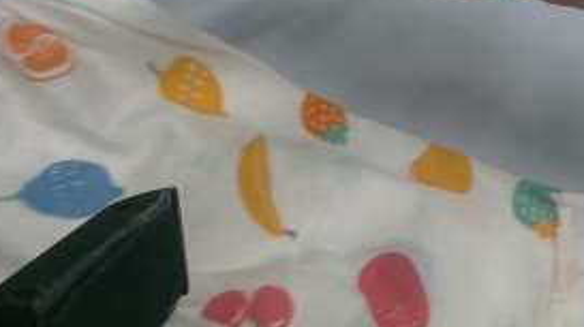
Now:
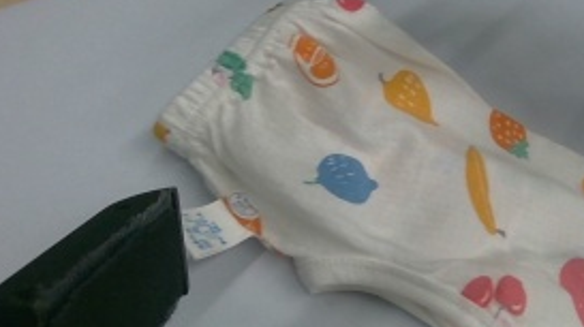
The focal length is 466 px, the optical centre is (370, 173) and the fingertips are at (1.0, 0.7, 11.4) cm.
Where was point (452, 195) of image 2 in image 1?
[215, 195]
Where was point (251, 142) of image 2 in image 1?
out of view
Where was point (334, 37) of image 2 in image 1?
[70, 22]
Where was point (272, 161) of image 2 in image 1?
out of view
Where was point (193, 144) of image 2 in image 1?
out of view
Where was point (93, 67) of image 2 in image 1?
out of view
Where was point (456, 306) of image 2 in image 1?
out of view
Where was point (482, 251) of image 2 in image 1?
[257, 258]
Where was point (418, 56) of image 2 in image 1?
[197, 40]
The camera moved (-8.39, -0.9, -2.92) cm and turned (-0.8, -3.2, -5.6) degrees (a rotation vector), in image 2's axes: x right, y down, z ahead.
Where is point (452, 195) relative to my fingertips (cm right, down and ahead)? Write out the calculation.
Same point in image 1: (215, 195)
Lens distortion: small
Without the rotation = (215, 195) rotated by (0.8, 3.2, 5.6) degrees = (242, 174)
Parallax in x = 242 - 452 = -210 px
Pixels from centre = 242 - 370 = -128 px
Depth = (focal length * move right - pixels from centre * move ahead) / parallax = (466 * (-8.39) - (-128) * (-2.92)) / (-210) = (-3909.74 - 373.76) / (-210) = -4283.5 / (-210) = 20.4 cm
Right of the camera = (x - centre x) * depth / focal length = (452 - 370) * 20.4 / 466 = 3.6 cm
Down from the camera = (y - centre y) * depth / focal length = (195 - 173) * 20.4 / 466 = 1.0 cm
Offset = (right, down, depth) - fingertips = (3.6, 1.0, 20.4) - (1.0, 0.7, 11.4) = (2.6, 0.3, 9.0) cm
Would the fingertips close on that exact spot? no
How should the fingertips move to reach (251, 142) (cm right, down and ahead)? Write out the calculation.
Same point in image 1: out of view, so can't triangulate
Depth: about 18.9 cm
Right of the camera = (x - centre x) * depth / focal length = (251 - 370) * 18.9 / 466 = -4.8 cm
Down from the camera = (y - centre y) * depth / focal length = (142 - 173) * 18.9 / 466 = -1.3 cm
Offset = (right, down, depth) - fingertips = (-4.8, -1.3, 18.9) - (1.0, 0.7, 11.4) = (-5.8, -2.0, 7.5) cm
Would the fingertips close on that exact spot? no
